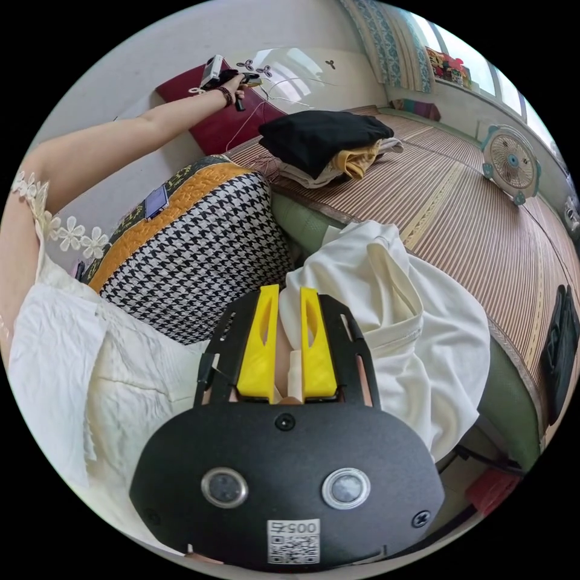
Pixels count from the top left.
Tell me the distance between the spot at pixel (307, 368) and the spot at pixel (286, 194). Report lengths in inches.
23.4
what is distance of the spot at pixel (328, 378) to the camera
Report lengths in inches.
2.5
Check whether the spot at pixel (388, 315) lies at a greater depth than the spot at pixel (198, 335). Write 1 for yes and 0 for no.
0
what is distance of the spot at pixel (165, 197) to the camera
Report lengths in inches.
17.5
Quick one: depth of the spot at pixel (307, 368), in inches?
2.7
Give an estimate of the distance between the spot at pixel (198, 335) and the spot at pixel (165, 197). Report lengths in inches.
21.8
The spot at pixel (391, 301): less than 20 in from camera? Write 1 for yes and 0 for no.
1
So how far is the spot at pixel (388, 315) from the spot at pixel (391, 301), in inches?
0.8
